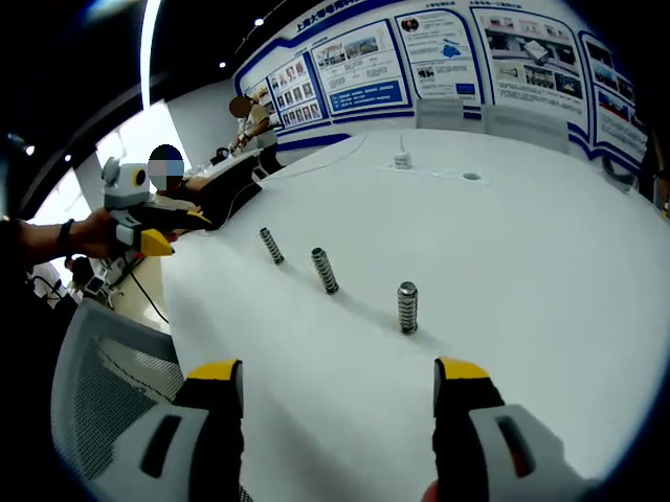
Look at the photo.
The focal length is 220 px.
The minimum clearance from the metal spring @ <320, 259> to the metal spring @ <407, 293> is 8.6 cm.
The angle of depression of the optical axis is 36 degrees.
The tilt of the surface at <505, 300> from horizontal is 0 degrees.
